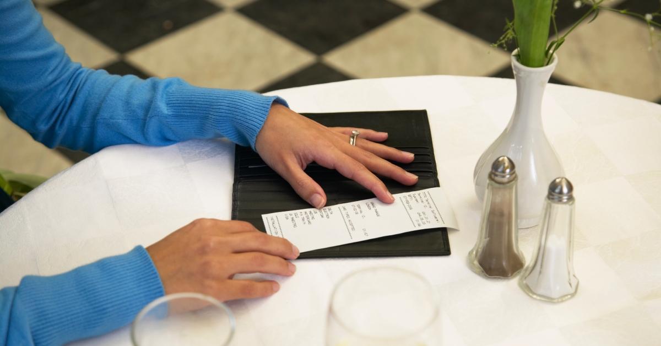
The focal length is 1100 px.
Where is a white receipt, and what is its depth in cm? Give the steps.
Pixel: (362, 220)
Edges: (267, 232), (450, 208)
Apparent span = √((450 − 267)² + (232 − 208)²) = 185 px
Physical span ≈ 17.3 cm
Depth = focal length × physical span ÷ apparent span = 1100 × 17.3 ÷ 185 = 102.9 cm
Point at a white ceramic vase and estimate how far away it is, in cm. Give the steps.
Pixel: (524, 144)
Edges: (516, 52), (520, 227)
Apparent span = √((520 − 516)² + (227 − 52)²) = 175 px
Physical span ≈ 15.7 cm
Depth = focal length × physical span ÷ apparent span = 1100 × 15.7 ÷ 175 = 98.7 cm
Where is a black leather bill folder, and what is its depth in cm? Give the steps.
Pixel: (345, 190)
Edges: (234, 190), (436, 180)
Apparent span = √((436 − 234)² + (190 − 180)²) = 202 px
Physical span ≈ 19.8 cm
Depth = focal length × physical span ÷ apparent span = 1100 × 19.8 ÷ 202 = 107.8 cm
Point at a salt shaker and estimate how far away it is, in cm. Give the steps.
Pixel: (553, 249)
Edges: (546, 300), (562, 177)
Apparent span = √((562 − 546)² + (300 − 177)²) = 124 px
Physical span ≈ 10.5 cm
Depth = focal length × physical span ÷ apparent span = 1100 × 10.5 ÷ 124 = 93.1 cm
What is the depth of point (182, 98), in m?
1.14
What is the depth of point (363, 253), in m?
0.99
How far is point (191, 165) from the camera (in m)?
1.10
